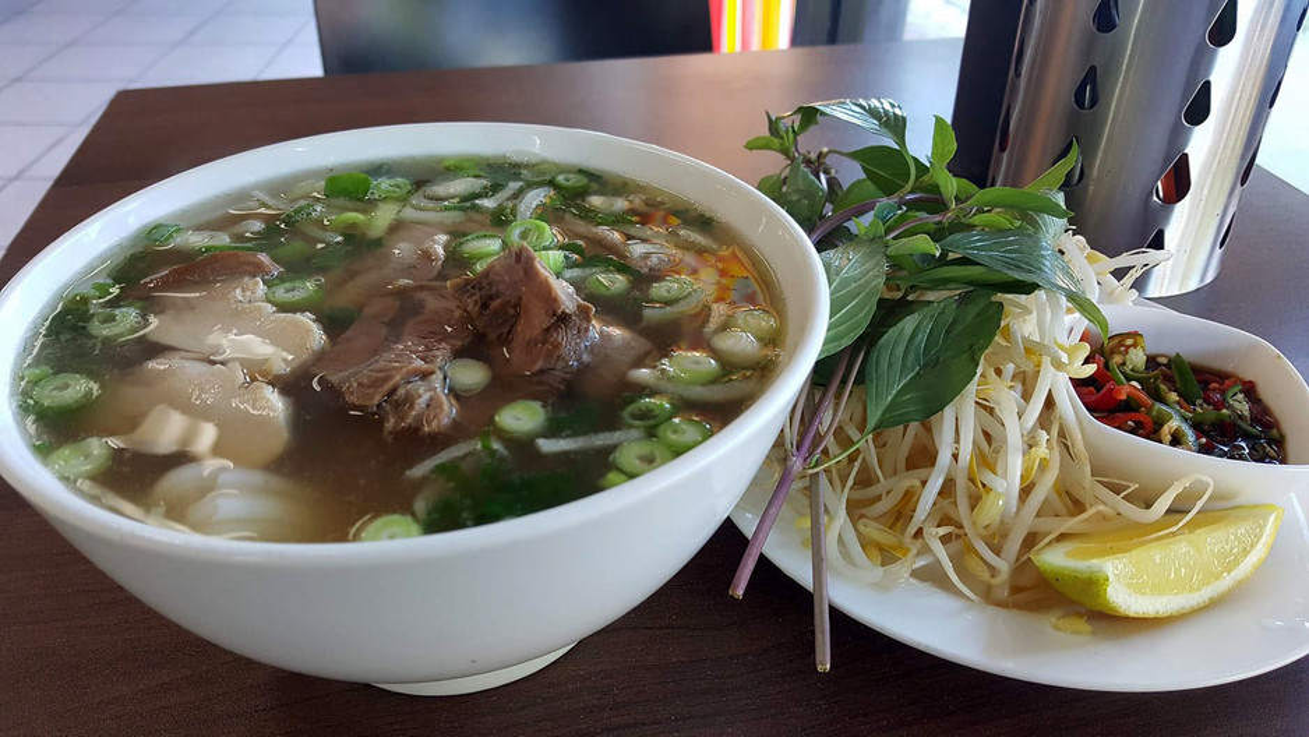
Could you estimate how far the purple basil stem near (787,479) is from the camera?
Answer:
29.2 cm.
how much further is the thai basil sprig near (907,263) than pixel (663,486) from the cam
Answer:
11.2 cm.
Is the clear beef broth in excess of 60 cm from the lens?
Answer:
No.
Would pixel (1274,556) be more than 59 cm from the camera in this shot?
Answer:
No.
how far is the thai basil sprig near (907,263) from the clear beef broth near (327,398) in real life
Answer:
15.6 cm.
What distance is pixel (1172,612) from the camera at?
Answer:
28.2 cm.
From where this photo was taken, how far away is pixel (237,447)?
Answer:
26.0 cm.
What's the length of the vector from pixel (237,447) to the purple basil stem near (787,479)?
Answer:
12.6 cm.
